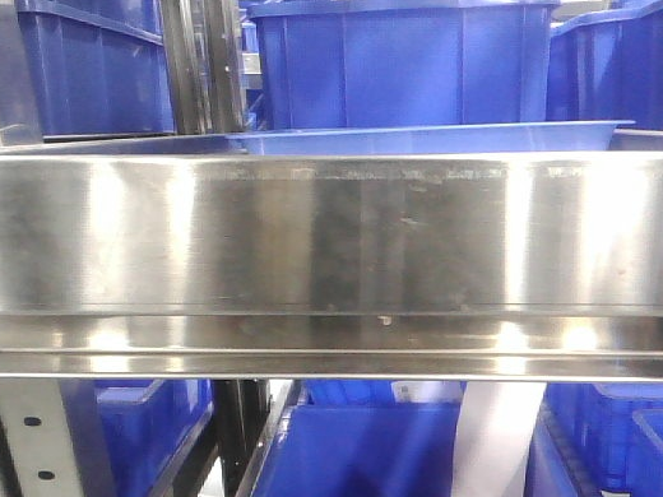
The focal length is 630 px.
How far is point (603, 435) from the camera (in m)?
0.98
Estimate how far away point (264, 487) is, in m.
0.72
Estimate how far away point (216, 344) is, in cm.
31.3
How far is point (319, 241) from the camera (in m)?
0.27
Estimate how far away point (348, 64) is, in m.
0.73
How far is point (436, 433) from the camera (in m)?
0.89
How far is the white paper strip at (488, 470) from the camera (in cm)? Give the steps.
True size: about 10.7 cm
Opposite edges: (451, 464), (526, 477)
Size in pixels = sqrt((526 - 451)^2 + (477 - 464)^2) = 76 px
Depth = focal length * true size / size in pixels = 630 * 10.7 / 76 = 88.7 cm
